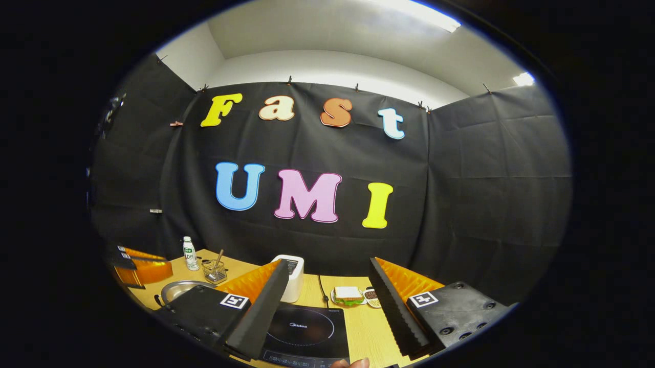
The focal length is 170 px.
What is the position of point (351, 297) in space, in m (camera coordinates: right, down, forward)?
(0.093, 0.477, 0.494)

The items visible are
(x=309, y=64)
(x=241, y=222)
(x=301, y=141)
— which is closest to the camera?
(x=241, y=222)

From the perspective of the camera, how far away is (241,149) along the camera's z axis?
0.906 metres

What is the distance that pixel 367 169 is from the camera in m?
1.014

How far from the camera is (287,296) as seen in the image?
46.6cm

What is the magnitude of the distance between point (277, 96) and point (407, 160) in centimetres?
107.4

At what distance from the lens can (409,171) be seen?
1.038m

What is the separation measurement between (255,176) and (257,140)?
10.51 inches

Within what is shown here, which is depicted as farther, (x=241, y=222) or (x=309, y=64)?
(x=309, y=64)

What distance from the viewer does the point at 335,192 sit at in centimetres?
97.8

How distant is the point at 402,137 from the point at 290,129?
810mm

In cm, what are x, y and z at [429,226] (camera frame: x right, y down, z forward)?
(68.3, 29.6, 92.7)

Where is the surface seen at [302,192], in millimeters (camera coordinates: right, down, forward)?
(-150, 30, 965)

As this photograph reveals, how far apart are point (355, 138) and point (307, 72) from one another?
2.996ft

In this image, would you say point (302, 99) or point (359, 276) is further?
point (302, 99)

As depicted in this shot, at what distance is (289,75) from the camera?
1111mm

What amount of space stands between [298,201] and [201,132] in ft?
2.990

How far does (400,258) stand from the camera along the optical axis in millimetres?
947

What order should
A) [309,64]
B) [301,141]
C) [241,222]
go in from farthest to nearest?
[309,64] → [301,141] → [241,222]

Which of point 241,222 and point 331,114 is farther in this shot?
point 331,114

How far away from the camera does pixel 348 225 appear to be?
3.120 ft

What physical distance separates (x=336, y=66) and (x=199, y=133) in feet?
4.680

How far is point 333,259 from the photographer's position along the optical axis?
915 millimetres
